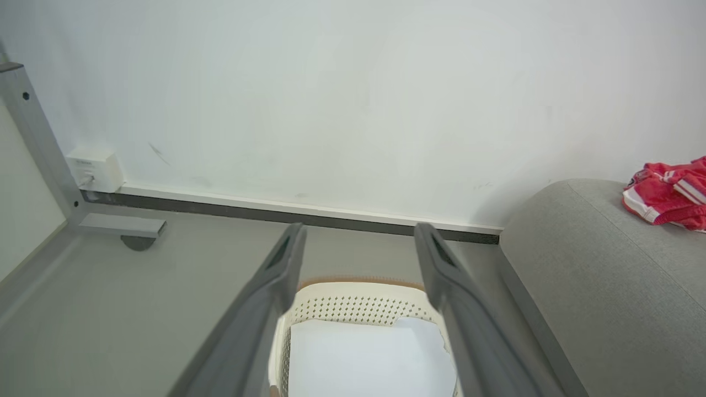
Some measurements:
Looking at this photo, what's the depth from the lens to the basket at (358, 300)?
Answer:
roughly 519 mm
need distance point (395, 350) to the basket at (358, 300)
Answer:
roughly 114 mm
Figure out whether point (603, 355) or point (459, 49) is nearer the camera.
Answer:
point (603, 355)
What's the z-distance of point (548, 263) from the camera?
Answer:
roughly 564 mm
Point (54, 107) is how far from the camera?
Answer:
roughly 557 mm
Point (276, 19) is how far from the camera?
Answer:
roughly 493 mm
